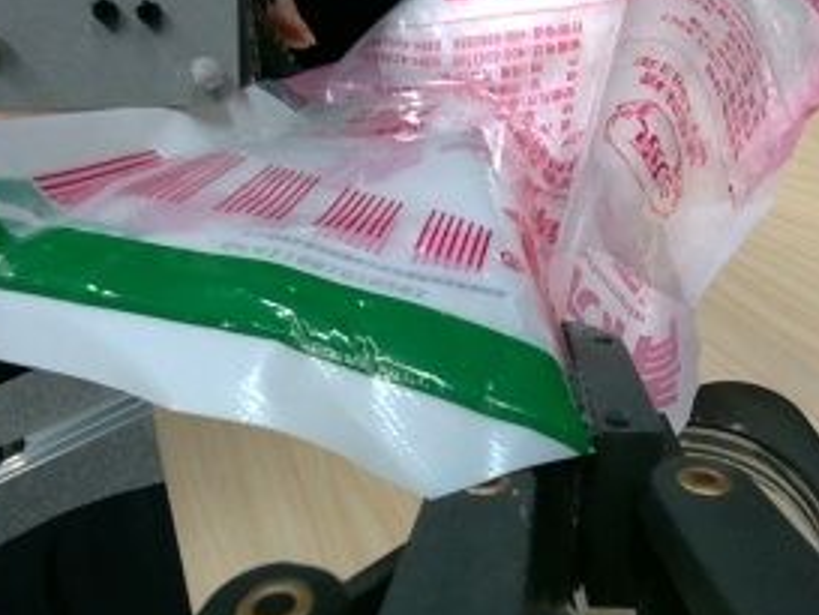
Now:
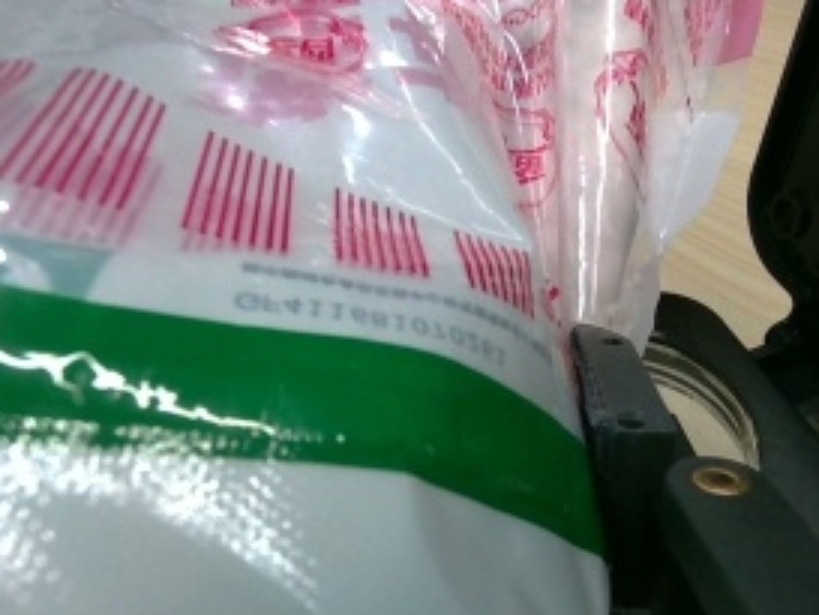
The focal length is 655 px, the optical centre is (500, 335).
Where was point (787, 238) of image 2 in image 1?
out of view
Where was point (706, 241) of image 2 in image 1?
[785, 304]
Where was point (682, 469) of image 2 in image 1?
on the gripper
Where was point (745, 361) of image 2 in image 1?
out of view
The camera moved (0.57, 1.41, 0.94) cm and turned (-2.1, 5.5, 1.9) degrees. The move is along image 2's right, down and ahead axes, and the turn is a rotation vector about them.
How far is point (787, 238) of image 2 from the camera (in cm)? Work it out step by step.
Same point in image 1: out of view, so can't triangulate
Estimated depth ≈ 13.5 cm
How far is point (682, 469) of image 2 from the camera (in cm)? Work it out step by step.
Same point in image 1: it moves with the camera, so can't triangulate
Estimated depth ≈ 7.2 cm
